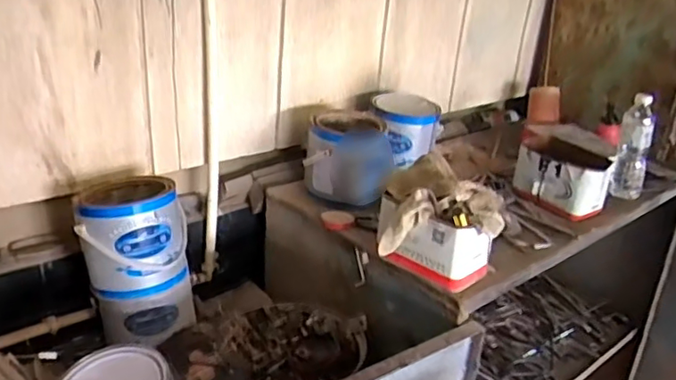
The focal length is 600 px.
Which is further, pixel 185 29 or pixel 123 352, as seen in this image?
pixel 185 29

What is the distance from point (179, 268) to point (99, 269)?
12.8 cm

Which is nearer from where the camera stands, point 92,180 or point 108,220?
point 108,220

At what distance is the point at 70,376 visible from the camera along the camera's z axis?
0.803 m

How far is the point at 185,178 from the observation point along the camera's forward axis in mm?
1262

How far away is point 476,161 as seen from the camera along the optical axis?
1542mm

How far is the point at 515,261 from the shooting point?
41.33 inches

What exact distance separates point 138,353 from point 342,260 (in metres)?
0.415

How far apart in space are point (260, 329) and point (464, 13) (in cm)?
96.1

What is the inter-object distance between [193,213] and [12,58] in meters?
0.468

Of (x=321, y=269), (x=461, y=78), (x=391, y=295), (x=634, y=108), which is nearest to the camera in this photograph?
(x=391, y=295)

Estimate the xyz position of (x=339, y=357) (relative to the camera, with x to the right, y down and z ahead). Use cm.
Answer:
(0.2, 28.7, 103.3)

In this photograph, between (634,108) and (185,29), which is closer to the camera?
(185,29)

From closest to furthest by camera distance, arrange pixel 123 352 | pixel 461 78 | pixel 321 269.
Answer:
pixel 123 352, pixel 321 269, pixel 461 78

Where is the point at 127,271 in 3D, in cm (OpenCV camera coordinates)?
(-32.6, 12.6, 92.7)

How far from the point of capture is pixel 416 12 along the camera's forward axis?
1.438m

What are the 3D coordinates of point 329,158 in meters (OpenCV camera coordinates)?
(-0.017, -0.062, 1.173)

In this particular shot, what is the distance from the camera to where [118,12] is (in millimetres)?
984

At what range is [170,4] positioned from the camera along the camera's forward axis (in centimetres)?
103.6

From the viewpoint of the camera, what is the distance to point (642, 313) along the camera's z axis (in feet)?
5.653

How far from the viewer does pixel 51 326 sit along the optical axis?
43.07 inches

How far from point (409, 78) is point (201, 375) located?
0.893 m

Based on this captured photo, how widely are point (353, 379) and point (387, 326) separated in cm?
27.2
